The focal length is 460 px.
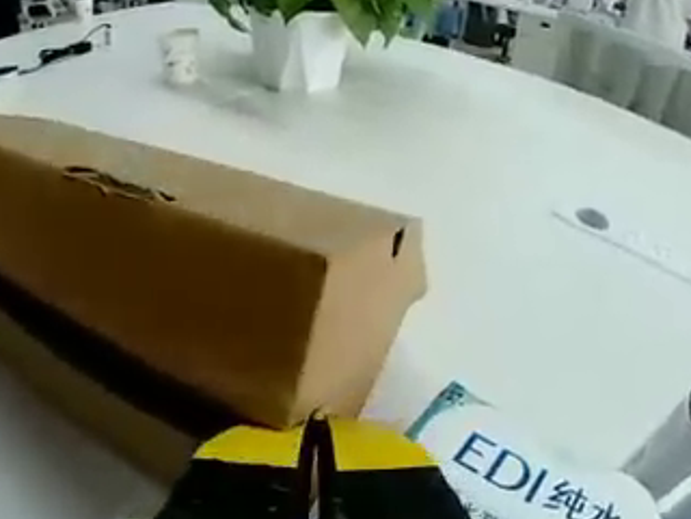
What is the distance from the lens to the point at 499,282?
1.121 ft

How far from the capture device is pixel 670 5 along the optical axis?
1670 millimetres

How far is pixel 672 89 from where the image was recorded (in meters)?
0.804

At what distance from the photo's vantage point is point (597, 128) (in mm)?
678

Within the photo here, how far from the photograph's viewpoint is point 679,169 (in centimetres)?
58.7

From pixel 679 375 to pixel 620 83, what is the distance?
35.44 inches

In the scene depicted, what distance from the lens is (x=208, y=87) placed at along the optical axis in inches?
25.45

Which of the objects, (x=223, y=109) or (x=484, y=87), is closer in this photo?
(x=223, y=109)

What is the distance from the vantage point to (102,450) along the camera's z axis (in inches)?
7.84

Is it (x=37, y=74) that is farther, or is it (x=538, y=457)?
(x=37, y=74)

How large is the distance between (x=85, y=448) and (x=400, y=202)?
33.0 cm

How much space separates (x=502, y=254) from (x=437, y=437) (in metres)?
0.238

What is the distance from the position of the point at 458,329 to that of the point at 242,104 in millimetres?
451

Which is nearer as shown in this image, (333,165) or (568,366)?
(568,366)

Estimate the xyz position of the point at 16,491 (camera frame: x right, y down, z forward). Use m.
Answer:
(-0.162, 0.126, 0.166)

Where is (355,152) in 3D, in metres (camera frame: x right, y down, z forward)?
(0.012, -0.119, 0.499)

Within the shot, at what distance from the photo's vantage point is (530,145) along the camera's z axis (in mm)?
570

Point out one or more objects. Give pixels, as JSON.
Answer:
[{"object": "box", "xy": [150, 264]}]
